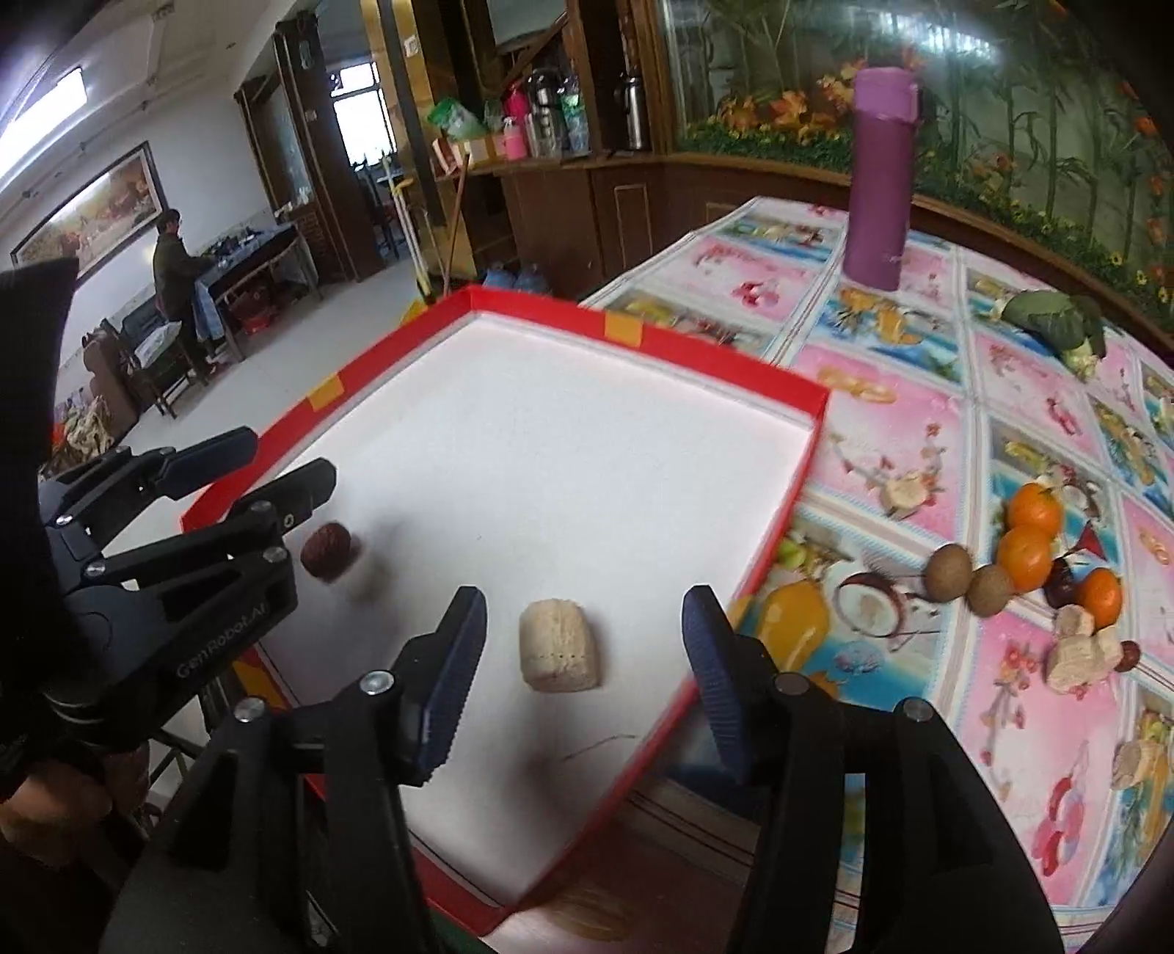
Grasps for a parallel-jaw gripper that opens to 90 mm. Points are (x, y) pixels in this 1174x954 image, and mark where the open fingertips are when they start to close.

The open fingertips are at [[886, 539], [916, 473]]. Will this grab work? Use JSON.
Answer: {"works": true}

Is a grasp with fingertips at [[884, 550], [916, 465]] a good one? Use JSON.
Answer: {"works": true}

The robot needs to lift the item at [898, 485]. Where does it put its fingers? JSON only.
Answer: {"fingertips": [[887, 473], [915, 536]]}

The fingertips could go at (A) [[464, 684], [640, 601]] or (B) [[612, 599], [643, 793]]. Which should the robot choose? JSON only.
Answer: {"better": "A", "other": "slips"}

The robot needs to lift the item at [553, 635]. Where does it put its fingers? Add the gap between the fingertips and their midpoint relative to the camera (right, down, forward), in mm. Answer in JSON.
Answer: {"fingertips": [[496, 658], [626, 649]], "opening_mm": 47, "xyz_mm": [-8, 60, 152]}

